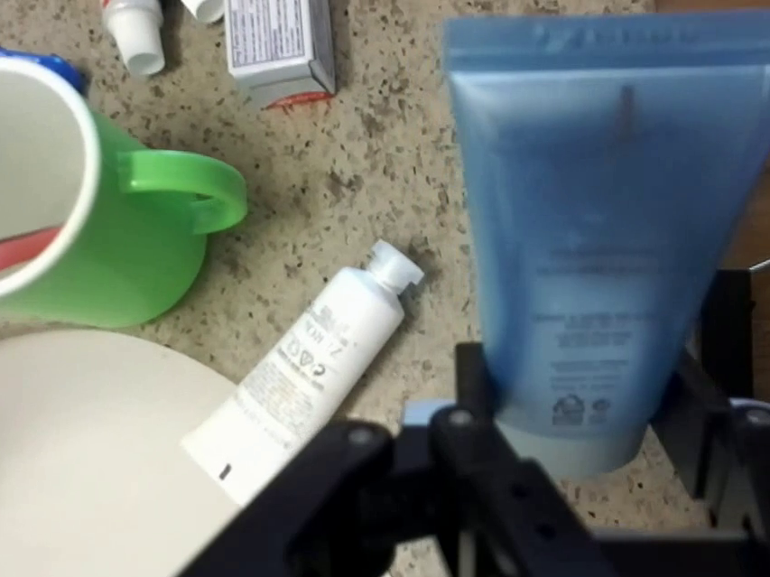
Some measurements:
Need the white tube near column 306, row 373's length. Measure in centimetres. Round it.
I'd put the white tube near column 306, row 373 at 11 centimetres.
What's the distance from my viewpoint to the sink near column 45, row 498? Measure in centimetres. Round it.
The camera is 28 centimetres from the sink near column 45, row 498.
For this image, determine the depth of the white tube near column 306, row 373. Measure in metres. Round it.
Maybe 0.24 metres.
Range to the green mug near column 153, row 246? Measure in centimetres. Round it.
It's about 23 centimetres away.
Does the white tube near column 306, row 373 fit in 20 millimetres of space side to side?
no
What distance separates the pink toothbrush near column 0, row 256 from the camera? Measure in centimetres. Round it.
It's roughly 20 centimetres from the lens.
